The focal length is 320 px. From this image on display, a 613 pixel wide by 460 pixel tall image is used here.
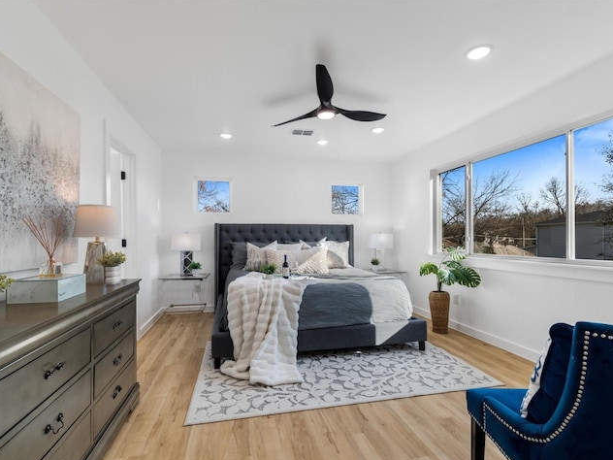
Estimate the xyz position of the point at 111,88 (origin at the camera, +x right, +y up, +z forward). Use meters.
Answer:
(-1.76, 1.27, 2.88)

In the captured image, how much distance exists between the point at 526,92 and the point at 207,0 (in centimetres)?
286

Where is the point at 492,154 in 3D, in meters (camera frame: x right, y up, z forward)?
(2.13, 0.86, 3.66)

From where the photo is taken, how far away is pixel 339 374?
9.03 feet

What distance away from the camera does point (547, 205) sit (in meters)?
3.10

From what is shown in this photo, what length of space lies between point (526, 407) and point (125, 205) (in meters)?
3.90

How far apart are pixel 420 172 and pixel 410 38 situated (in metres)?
2.97

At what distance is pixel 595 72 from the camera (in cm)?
253

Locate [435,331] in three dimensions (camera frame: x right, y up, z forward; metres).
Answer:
(1.60, -1.26, 3.97)

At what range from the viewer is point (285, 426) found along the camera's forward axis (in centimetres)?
202

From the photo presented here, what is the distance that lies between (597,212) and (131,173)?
4580 millimetres

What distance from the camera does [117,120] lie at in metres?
3.16

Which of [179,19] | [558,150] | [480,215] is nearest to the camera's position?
[179,19]

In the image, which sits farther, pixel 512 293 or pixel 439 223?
pixel 439 223

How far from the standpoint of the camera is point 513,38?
2154 mm

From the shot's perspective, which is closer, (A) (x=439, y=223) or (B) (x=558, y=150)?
(B) (x=558, y=150)

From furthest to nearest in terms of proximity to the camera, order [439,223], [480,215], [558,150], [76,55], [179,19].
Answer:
[439,223] → [480,215] → [558,150] → [76,55] → [179,19]

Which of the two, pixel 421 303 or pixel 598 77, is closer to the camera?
pixel 598 77

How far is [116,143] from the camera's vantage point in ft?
10.5

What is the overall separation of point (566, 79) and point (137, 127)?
4.35m

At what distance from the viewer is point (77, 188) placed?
228 cm

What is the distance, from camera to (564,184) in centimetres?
293

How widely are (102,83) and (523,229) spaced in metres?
4.29
